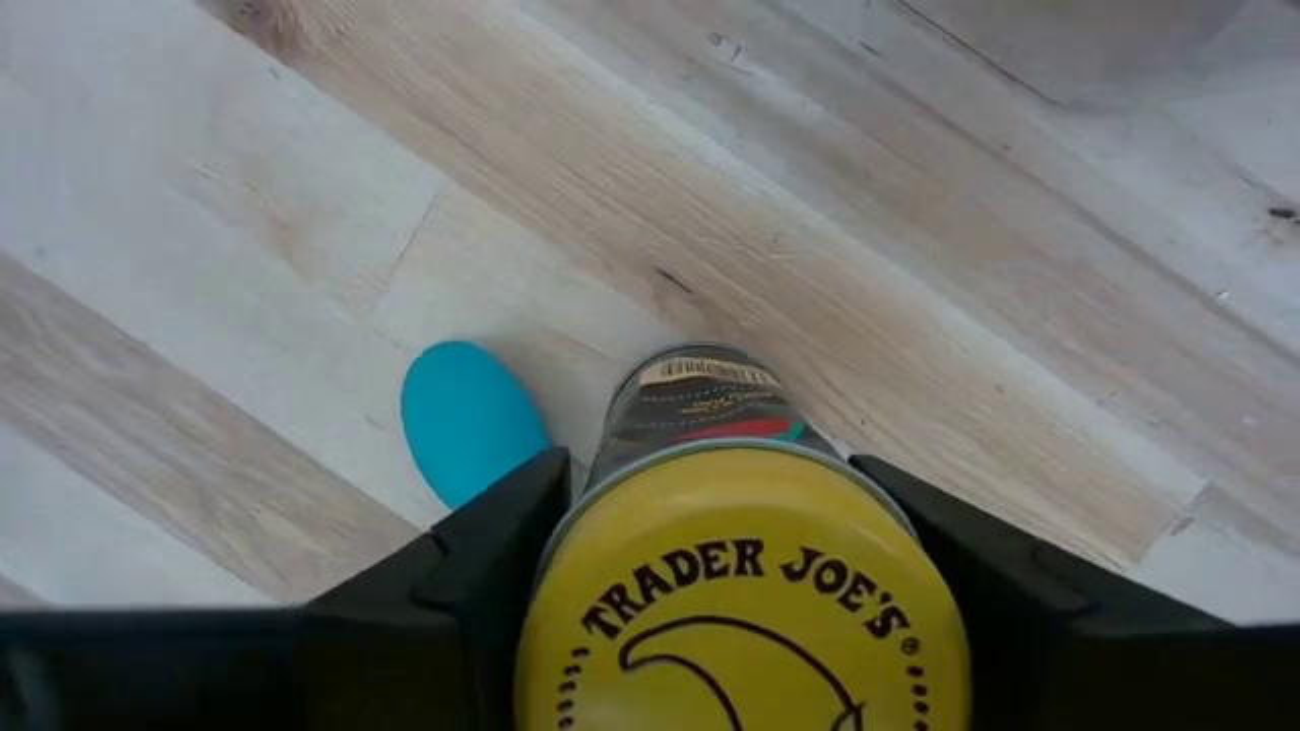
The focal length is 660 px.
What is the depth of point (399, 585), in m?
0.06
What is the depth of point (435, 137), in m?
0.17
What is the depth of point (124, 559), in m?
0.20
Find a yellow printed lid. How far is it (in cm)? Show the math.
Location: (742, 610)
Opposite edges: (537, 588), (947, 588)
Span in the image = 947 - 537 = 410 px
Physical span ~ 3.9 cm
Distance from the camera = focal length * physical span / span in the image = 660 * 3.9 / 410 = 6.3 cm
